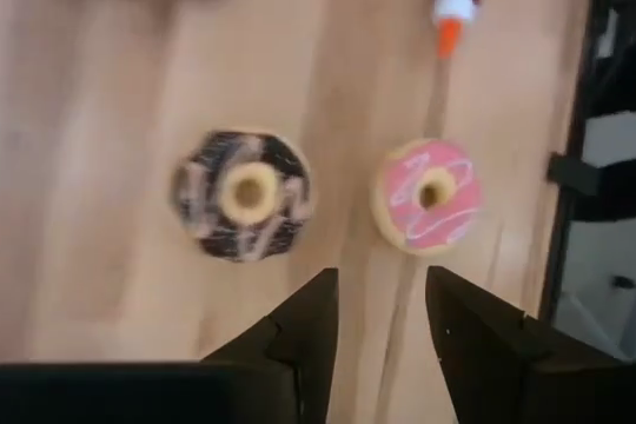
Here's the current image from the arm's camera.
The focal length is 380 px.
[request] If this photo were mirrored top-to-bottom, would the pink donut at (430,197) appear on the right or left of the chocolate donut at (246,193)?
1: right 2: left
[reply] 1
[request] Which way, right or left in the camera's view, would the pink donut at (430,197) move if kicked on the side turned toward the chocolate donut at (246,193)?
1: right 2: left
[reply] 1
